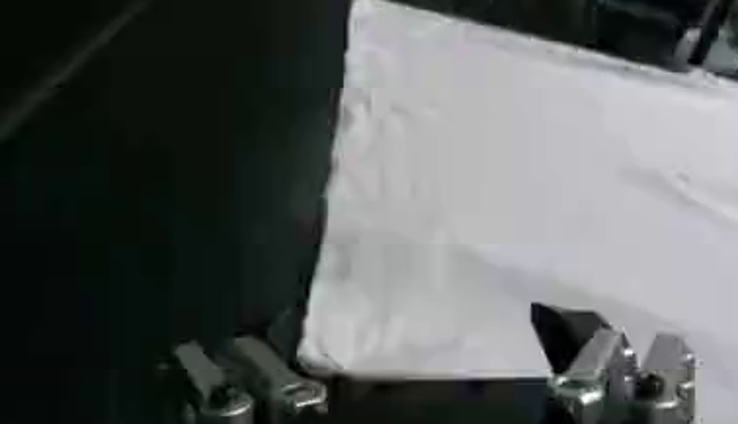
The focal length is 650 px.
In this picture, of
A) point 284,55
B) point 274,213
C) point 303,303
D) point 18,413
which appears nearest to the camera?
point 18,413

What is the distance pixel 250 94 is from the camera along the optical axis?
0.50 metres

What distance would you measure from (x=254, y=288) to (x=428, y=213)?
127mm

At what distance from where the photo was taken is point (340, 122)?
1.577ft

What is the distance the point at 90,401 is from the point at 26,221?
120 mm

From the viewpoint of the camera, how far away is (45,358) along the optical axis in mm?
264

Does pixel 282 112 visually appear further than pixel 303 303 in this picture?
Yes

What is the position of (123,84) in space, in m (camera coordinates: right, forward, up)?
(-0.179, 0.470, 0.093)

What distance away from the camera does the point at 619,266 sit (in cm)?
39.2

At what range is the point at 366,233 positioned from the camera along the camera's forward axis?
37.4 centimetres

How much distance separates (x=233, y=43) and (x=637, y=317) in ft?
1.33

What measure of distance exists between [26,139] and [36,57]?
0.12m

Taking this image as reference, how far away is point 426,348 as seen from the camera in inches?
12.14

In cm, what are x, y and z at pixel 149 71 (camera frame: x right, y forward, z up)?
(-17.0, 49.7, 10.9)

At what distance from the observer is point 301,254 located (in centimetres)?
35.1

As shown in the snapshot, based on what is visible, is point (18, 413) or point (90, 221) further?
point (90, 221)

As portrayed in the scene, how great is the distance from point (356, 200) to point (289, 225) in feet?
0.17

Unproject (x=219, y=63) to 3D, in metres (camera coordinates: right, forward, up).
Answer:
(-0.124, 0.533, 0.124)

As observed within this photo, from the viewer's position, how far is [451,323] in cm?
32.5

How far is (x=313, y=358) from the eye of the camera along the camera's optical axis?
29.0cm

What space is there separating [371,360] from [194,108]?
252 millimetres

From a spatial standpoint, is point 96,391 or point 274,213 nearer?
point 96,391

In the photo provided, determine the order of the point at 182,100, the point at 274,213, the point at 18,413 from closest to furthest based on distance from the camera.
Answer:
the point at 18,413 → the point at 274,213 → the point at 182,100
